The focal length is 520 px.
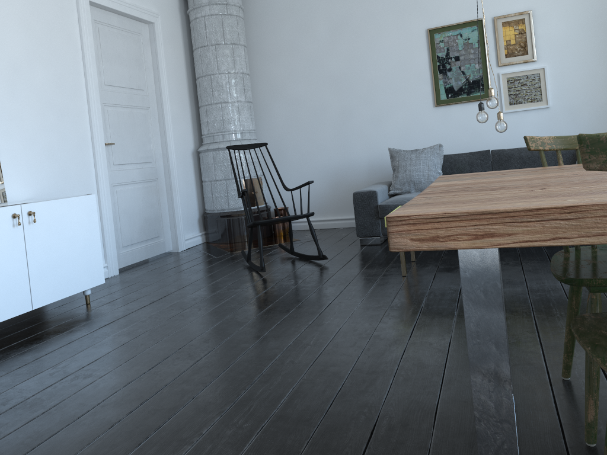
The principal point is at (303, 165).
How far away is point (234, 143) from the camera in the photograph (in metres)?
5.59

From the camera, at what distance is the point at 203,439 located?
1606 millimetres

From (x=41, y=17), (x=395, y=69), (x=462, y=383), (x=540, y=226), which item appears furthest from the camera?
(x=395, y=69)

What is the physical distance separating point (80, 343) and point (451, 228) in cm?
243

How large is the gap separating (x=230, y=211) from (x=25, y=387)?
3.45 meters

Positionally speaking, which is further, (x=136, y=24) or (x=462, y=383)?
(x=136, y=24)

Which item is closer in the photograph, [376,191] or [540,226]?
[540,226]

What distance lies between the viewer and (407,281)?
10.6ft

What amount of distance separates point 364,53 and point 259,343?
3.96 meters

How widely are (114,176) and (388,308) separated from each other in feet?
9.66

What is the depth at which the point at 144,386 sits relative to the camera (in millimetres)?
2053

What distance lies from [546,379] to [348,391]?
2.20 feet

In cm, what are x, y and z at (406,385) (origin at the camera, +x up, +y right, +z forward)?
(-77, 36, 183)

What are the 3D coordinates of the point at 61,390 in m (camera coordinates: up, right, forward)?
(-0.91, -0.97, 2.10)

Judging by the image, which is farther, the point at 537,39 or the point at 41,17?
the point at 537,39

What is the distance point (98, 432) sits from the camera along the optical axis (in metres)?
1.72

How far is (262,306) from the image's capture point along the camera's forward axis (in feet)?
9.91

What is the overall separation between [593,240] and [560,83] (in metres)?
4.82

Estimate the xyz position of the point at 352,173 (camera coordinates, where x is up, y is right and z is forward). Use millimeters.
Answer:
(-95, 543, 5794)

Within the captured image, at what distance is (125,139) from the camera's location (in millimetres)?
4847

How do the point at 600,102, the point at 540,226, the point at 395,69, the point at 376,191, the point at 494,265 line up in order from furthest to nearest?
the point at 395,69 > the point at 600,102 > the point at 376,191 > the point at 494,265 > the point at 540,226

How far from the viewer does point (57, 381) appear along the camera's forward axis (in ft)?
7.21

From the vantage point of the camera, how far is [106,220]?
4.40 meters
